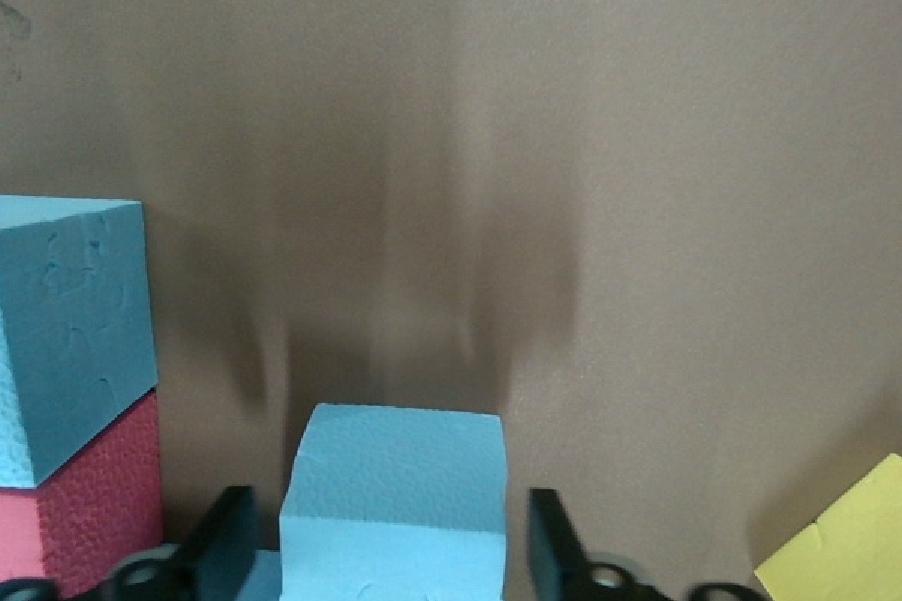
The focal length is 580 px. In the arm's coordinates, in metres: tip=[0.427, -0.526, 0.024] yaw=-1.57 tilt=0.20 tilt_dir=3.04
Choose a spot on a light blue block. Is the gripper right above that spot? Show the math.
Light blue block: at (394, 538)
Going straight down, the gripper lands at: (390, 531)
Offset right in the picture ≈ 0.004 m
Offset up in the picture ≈ 0.019 m
Picture right, in the arm's axes = (cos(yaw), sin(yaw)) = (cos(-1.57), sin(-1.57)) = (0.001, -1.000)
Picture up, in the arm's axes = (-sin(yaw), cos(yaw)) = (1.000, 0.001)
Move = offset right × picture right + offset up × picture up = 0.004 × (0.001, -1.000) + 0.019 × (1.000, 0.001) = (0.019, -0.004) m
Target = tip + move = (0.427, -0.526) + (0.019, -0.004) = (0.446, -0.530) m
Length of the move = √(0.019² + (-0.004)²) = 0.019 m
Lined up (within 0.02 m)? 0.019 < 0.02, so yes
